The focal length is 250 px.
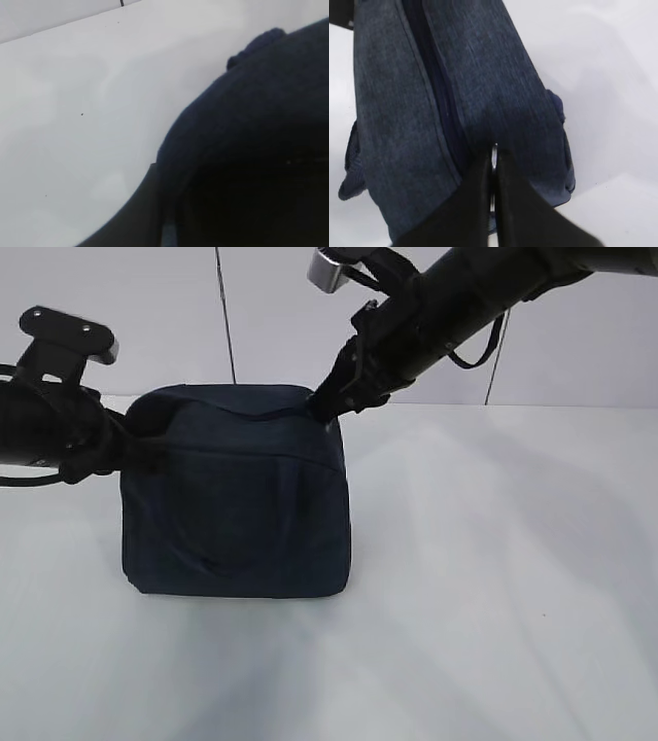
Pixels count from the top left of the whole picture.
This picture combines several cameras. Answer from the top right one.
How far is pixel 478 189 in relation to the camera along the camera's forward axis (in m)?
0.084

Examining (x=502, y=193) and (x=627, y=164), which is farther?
(x=627, y=164)

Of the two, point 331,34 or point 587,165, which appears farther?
point 331,34

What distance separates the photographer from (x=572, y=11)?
388mm

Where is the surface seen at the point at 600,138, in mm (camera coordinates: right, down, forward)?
(131, 30, 315)

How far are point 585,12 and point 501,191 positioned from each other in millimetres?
375

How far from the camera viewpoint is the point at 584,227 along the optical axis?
0.281 m

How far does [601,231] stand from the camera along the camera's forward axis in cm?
27.8

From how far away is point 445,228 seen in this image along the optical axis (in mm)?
63

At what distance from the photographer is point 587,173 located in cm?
30.1

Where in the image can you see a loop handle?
[351,170]

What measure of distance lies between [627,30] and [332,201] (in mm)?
460

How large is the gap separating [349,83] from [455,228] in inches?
15.19

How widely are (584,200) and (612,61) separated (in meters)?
0.192

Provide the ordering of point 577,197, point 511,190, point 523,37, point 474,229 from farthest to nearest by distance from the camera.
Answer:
1. point 523,37
2. point 577,197
3. point 511,190
4. point 474,229

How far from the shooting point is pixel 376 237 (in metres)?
0.298

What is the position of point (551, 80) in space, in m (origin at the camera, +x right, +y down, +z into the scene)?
(0.079, -0.046, 0.349)

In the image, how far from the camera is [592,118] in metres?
0.325
